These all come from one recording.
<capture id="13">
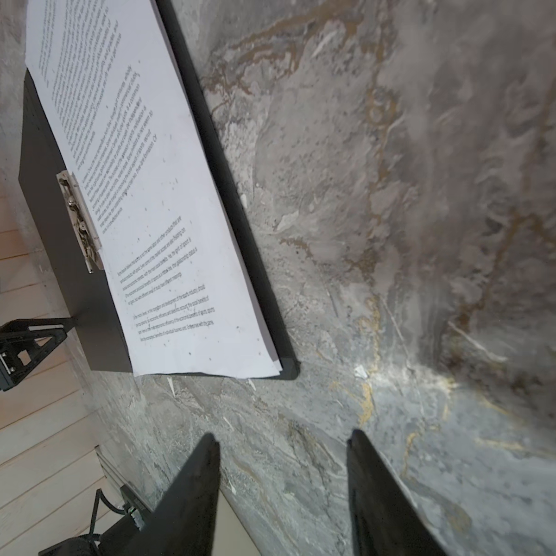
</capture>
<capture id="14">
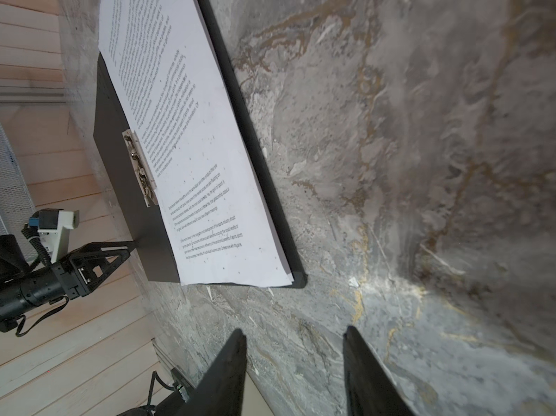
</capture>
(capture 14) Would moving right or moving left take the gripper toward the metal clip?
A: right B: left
B

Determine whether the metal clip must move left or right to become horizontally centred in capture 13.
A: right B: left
A

